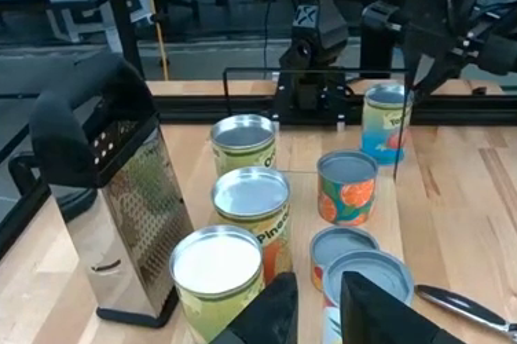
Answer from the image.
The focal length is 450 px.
Input: Along its longest axis, how long is the steel box grater? Report lengths in cm.
Output: End to end, the steel box grater spans about 25.0 centimetres.
Input: Which is further into the scene, the steel box grater or the small can near 241,132?
Output: When the steel box grater and the small can near 241,132 are compared by camera distance, the farther is the small can.
